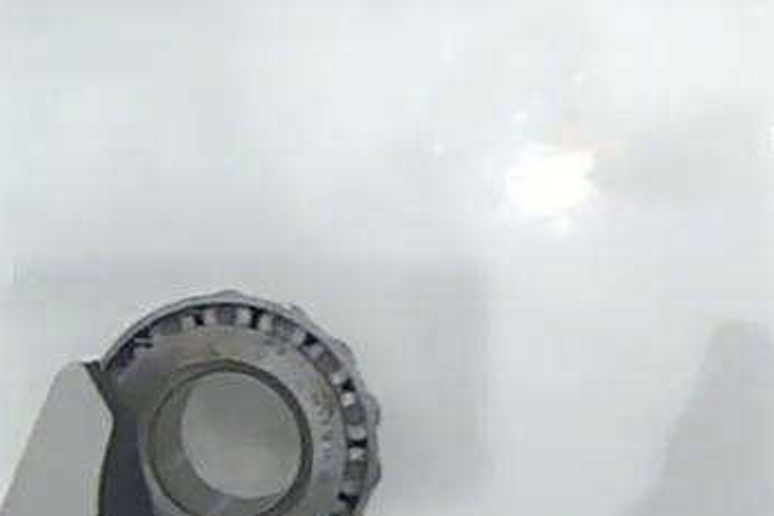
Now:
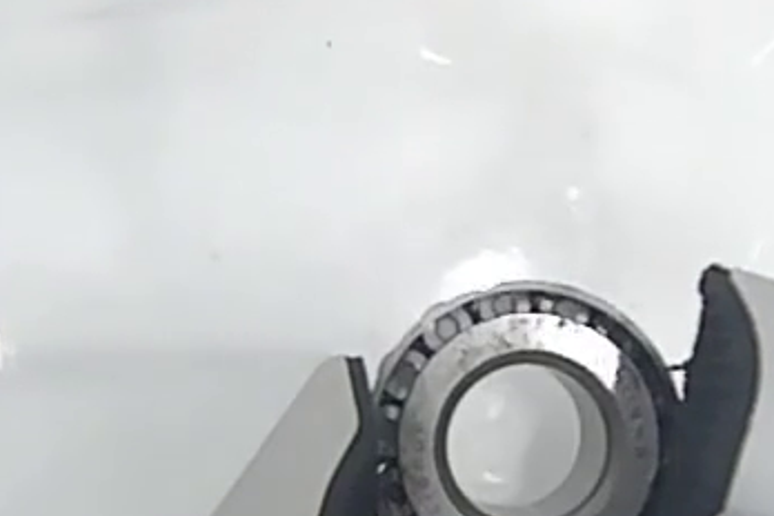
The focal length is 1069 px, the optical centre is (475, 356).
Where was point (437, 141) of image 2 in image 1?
[384, 49]
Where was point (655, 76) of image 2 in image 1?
out of view
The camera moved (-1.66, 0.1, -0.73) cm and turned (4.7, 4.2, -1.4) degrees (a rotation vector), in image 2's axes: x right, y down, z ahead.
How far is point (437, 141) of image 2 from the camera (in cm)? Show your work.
In image 1: (384, 49)
Lens distortion: small
Corrected for the turn = (384, 49) rotated by (-4.7, -4.2, 1.4) degrees = (313, 137)
Parallax in x = 313 - 437 = -124 px
Pixels from centre = 313 - 475 = -162 px
Depth = (focal length · move right - pixels from centre · move ahead) / parallax = (1069 · (-1.66) - (-162) · (-0.73)) / (-124) = (-1774.54 - 118.26) / (-124) = -1892.8 / (-124) = 15.3 cm
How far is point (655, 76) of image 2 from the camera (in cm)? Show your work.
In image 1: out of view, so can't triangulate
Estimated depth ≈ 15.4 cm
